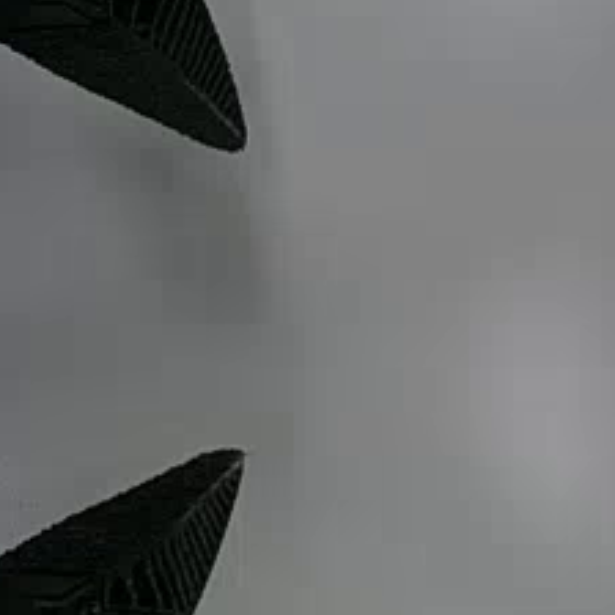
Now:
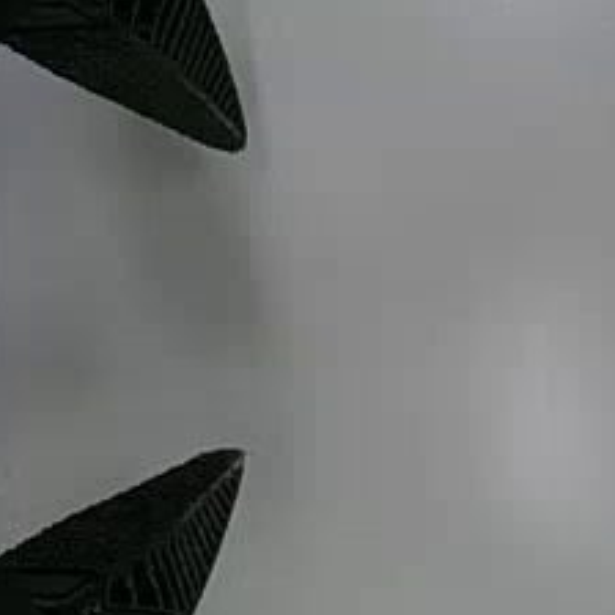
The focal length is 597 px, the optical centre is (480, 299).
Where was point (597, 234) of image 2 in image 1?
[577, 193]
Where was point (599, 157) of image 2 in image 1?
[578, 113]
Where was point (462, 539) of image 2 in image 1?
[446, 508]
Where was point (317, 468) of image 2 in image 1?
[291, 433]
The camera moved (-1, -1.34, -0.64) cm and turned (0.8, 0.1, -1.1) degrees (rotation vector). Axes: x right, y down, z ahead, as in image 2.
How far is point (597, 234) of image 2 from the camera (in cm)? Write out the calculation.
Same point in image 1: (577, 193)
Lens distortion: small
Without the rotation = (577, 193) rotated by (-0.8, -0.1, 1.1) degrees = (578, 203)
Parallax in y = 203 - 234 = -31 px
Pixels from centre = 203 - 299 = -96 px
Depth = (focal length × move down - pixels from centre × move ahead) / parallax = (597 × (-1.34) - (-96) × (-0.64)) / (-31) = (-799.98 - 61.44) / (-31) = -861.42 / (-31) = 27.8 cm
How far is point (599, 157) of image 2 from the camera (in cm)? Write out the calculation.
Same point in image 1: (578, 113)
Lens distortion: small
Without the rotation = (578, 113) rotated by (-0.8, -0.1, 1.1) degrees = (580, 124)
Parallax in y = 124 - 157 = -33 px
Pixels from centre = 124 - 299 = -175 px
Depth = (focal length × move down - pixels from centre × move ahead) / parallax = (597 × (-1.34) - (-175) × (-0.64)) / (-33) = (-799.98 - 112) / (-33) = -911.98 / (-33) = 27.6 cm
